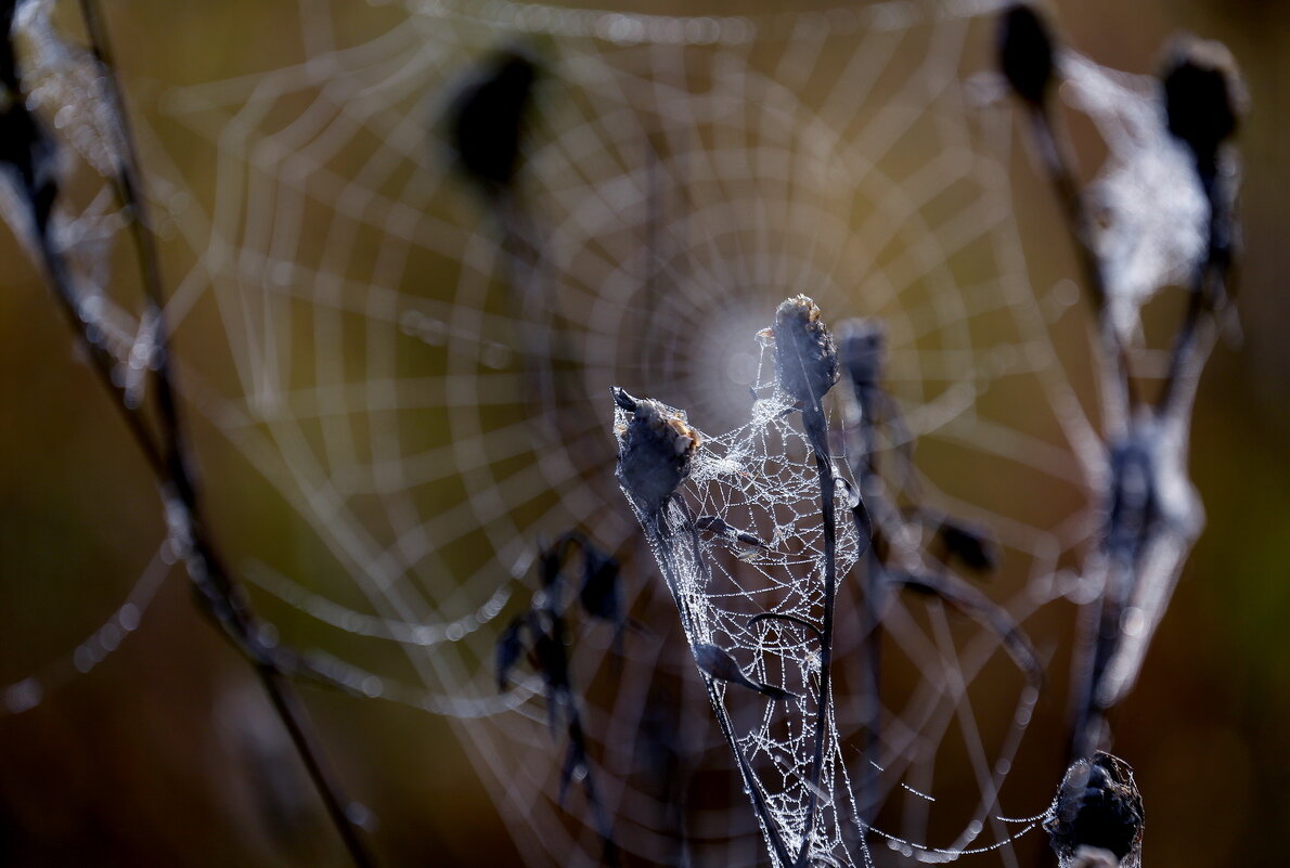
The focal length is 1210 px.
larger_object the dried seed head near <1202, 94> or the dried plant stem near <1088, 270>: The dried plant stem.
